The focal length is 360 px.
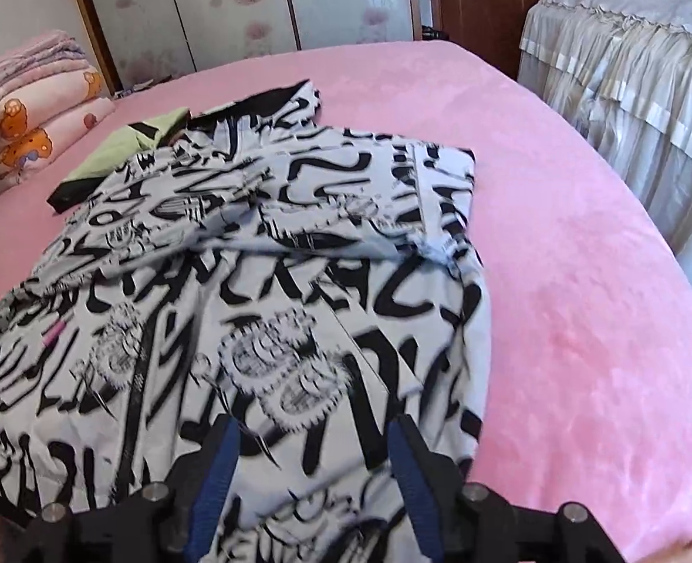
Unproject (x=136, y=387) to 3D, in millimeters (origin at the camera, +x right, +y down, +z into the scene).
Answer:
(-165, 80, 237)

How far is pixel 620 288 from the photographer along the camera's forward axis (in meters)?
0.274

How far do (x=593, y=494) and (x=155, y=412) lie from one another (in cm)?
31.7

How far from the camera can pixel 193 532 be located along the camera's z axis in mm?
57

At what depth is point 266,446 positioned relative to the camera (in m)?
0.207

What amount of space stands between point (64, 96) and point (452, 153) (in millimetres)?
1430

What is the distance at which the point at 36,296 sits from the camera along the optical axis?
0.351 m

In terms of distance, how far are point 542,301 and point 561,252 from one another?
78 mm

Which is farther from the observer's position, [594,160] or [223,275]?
[594,160]

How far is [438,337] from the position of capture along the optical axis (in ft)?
0.819

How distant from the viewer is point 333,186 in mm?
413

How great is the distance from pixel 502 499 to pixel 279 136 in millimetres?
562

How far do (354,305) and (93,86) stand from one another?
1619 millimetres

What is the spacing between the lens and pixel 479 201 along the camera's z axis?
0.376 meters

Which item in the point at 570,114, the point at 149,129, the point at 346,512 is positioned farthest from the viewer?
the point at 570,114

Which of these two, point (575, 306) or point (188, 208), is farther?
point (188, 208)

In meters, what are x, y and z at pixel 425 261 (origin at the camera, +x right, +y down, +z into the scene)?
(0.068, -0.018, 0.303)

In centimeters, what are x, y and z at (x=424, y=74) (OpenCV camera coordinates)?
(21.4, -54.7, 80.9)

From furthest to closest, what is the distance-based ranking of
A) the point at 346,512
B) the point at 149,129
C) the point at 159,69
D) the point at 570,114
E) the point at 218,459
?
the point at 159,69
the point at 570,114
the point at 149,129
the point at 346,512
the point at 218,459

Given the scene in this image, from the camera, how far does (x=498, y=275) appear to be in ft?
0.974

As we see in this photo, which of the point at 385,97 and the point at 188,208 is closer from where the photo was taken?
the point at 188,208

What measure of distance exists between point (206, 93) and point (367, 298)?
1047 millimetres

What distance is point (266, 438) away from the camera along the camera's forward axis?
211 millimetres
